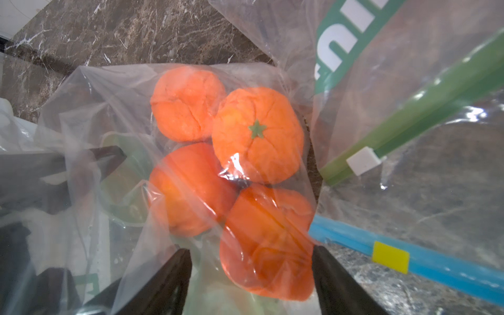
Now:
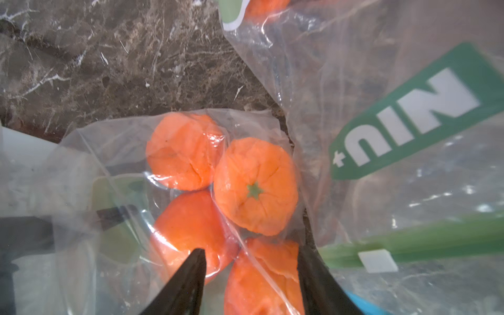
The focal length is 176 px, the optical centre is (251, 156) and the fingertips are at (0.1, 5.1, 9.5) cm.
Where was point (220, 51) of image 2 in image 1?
[209, 26]
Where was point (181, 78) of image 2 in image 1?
[175, 61]
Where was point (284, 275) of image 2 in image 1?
[285, 206]
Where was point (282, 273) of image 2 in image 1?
[283, 205]
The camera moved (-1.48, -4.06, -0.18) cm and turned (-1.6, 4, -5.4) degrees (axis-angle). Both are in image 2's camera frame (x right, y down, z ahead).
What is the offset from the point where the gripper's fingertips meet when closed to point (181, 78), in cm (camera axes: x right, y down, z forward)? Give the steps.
Same point in image 1: (175, 61)
Lens distortion: small
Without the rotation = (175, 61) rotated by (1.6, -4, 5.4) degrees = (169, 44)
Disparity in y = 44 − 78 = -34 px
Pixels from centre = 44 − 156 = -112 px
Depth = (focal length × move down − pixels from centre × move ahead) / disparity = (176 × (-4.06) − (-112) × (-0.18)) / (-34) = (-714.56 − 20.16) / (-34) = -734.72 / (-34) = 21.6 cm
Right of the camera ≈ -8.6 cm
Down from the camera ≈ -8.9 cm
From the fingertips = (right, down, depth) − fingertips = (-8.6, -8.9, 21.6) − (0.1, 5.1, 9.5) = (-8.7, -14.0, 12.1) cm
Between the fingers? no
